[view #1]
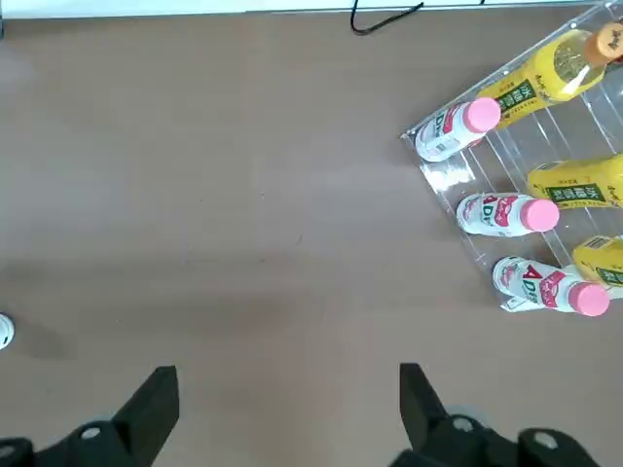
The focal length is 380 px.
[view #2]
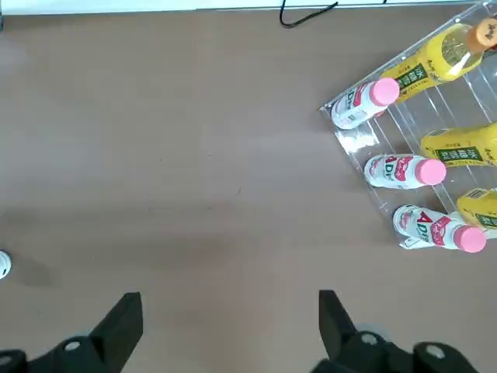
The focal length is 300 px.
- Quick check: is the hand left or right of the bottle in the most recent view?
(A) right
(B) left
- B
